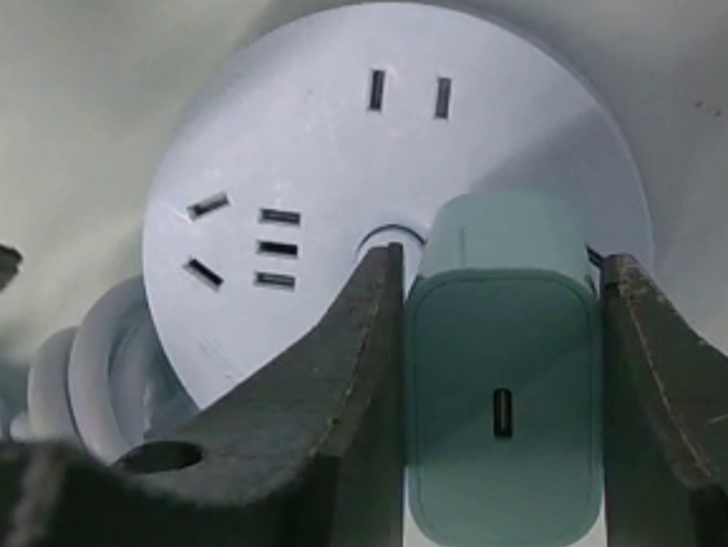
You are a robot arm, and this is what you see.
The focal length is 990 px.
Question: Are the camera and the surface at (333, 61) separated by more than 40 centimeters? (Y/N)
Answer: N

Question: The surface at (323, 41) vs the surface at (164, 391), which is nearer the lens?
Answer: surface at (323, 41)

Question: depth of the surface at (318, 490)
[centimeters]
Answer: 7.2

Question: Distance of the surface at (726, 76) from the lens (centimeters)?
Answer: 19.4

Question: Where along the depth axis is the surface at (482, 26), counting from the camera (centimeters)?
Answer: 17.8

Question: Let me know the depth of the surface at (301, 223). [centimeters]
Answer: 19.4

